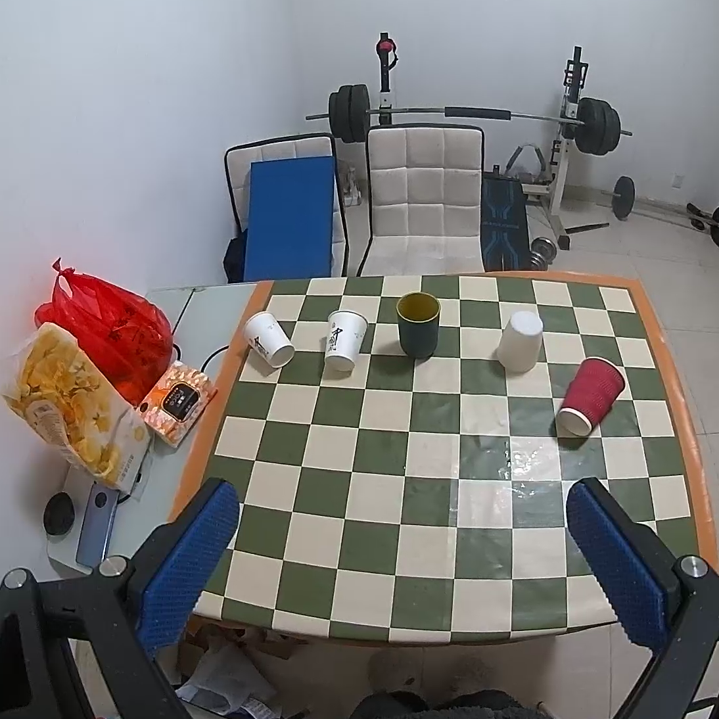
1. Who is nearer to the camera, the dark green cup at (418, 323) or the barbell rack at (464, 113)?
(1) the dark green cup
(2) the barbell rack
(1)
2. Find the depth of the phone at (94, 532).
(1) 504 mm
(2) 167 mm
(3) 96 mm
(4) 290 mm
(1)
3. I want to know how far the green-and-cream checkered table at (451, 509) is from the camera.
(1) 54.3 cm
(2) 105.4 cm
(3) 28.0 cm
(1)
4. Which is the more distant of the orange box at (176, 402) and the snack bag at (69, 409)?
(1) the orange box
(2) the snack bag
(1)
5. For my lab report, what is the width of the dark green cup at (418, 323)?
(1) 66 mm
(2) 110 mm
(1)
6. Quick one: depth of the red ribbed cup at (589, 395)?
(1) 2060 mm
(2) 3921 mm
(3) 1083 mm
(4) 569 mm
(4)
